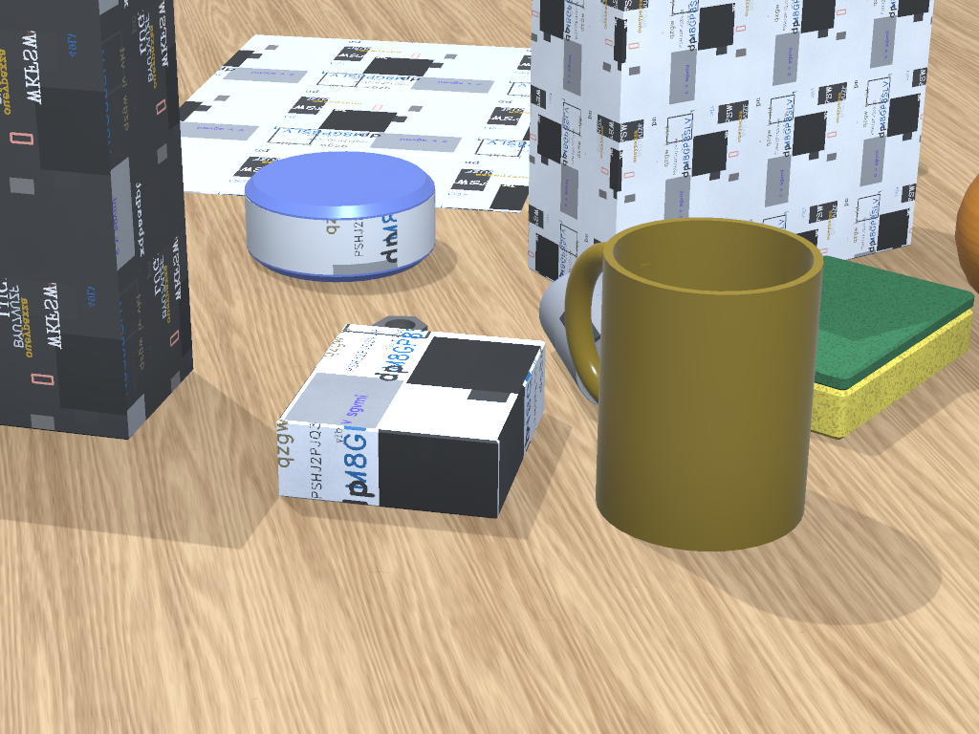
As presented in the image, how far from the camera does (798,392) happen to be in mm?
674

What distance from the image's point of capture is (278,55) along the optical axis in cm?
124.0

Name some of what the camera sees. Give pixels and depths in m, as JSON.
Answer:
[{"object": "can", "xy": [339, 216], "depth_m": 0.886}]

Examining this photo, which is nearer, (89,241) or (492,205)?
(89,241)

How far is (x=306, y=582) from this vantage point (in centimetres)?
66.2

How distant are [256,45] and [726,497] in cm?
67.0

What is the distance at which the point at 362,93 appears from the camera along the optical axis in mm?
1169

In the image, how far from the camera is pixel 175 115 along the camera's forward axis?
2.518 feet

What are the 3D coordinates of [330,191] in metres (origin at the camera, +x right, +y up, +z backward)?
(-0.070, 0.077, -0.906)

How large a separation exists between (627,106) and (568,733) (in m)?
0.326

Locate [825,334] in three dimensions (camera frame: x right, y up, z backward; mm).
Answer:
(127, 12, -784)

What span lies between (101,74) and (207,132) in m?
0.400

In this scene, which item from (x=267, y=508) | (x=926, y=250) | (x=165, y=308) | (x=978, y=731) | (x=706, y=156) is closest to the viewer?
(x=978, y=731)

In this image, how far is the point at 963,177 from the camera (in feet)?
3.415

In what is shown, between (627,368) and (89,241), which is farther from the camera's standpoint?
(89,241)

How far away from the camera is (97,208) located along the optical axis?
28.38 inches

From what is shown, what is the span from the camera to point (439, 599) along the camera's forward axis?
653mm

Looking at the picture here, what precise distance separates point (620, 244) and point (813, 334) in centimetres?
7.1
